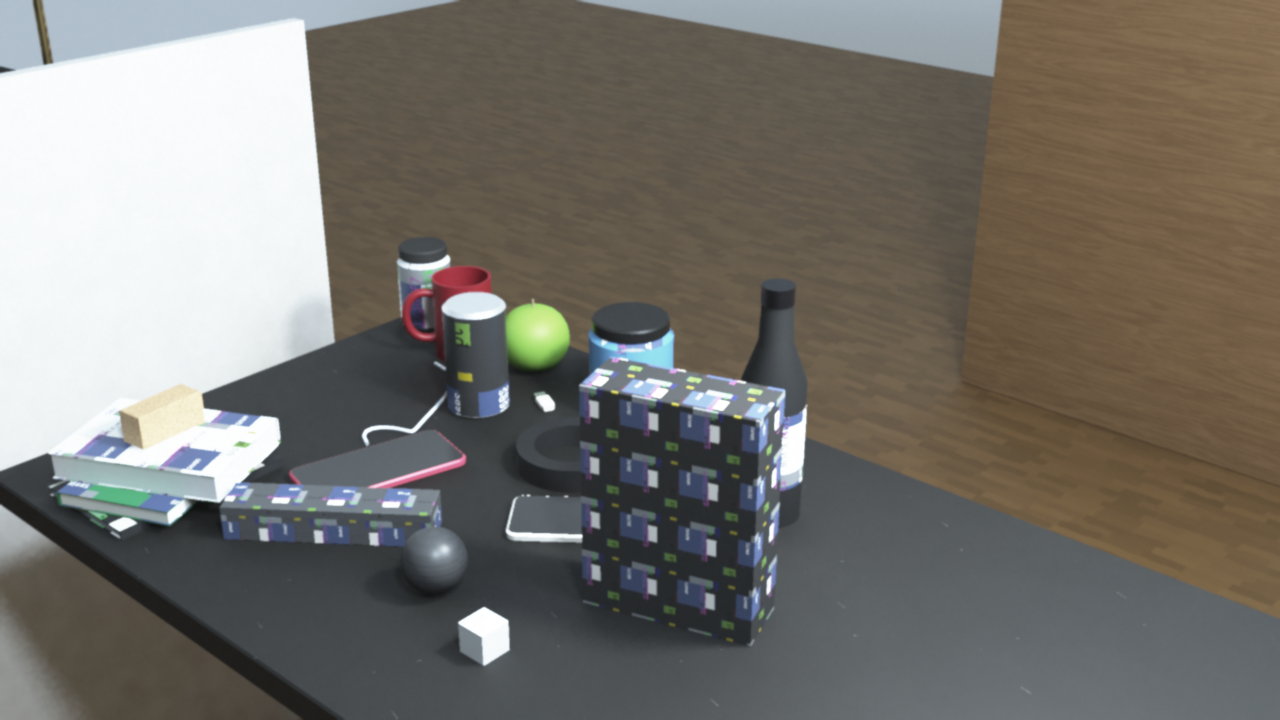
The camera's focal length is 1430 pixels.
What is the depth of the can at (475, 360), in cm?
150.9
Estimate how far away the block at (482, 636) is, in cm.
117.0
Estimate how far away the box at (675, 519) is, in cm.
120.6
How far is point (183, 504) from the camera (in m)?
1.32
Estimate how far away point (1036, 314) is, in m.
3.09
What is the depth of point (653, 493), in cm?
113.9
